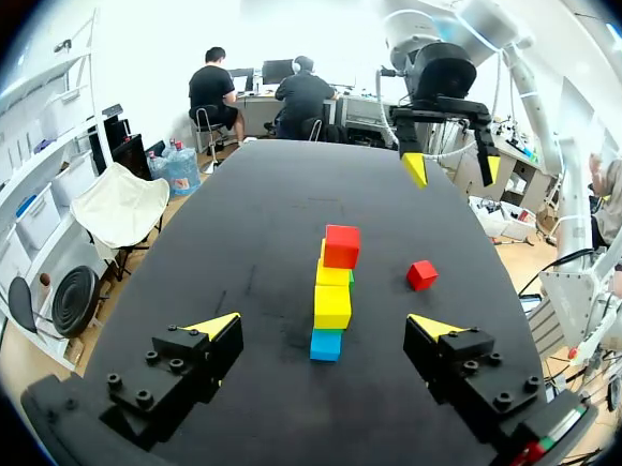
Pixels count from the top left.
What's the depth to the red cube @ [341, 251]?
200 mm.
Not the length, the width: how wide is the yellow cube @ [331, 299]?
30 mm.
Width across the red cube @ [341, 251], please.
30 mm.
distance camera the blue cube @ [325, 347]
210 mm.
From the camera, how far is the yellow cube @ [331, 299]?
190 mm.
